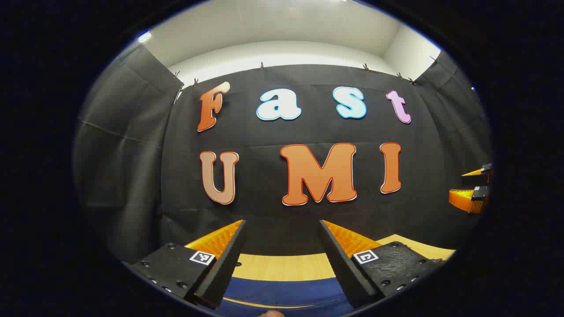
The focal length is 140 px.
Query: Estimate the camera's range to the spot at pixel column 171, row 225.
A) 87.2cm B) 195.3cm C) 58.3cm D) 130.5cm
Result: C
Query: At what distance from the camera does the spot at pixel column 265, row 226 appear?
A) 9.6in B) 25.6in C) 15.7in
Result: B
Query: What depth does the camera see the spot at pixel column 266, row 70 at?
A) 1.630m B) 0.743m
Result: B
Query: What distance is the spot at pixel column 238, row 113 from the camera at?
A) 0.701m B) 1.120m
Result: A
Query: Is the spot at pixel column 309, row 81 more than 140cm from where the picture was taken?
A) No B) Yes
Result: A
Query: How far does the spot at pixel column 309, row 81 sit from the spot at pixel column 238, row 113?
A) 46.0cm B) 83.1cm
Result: A
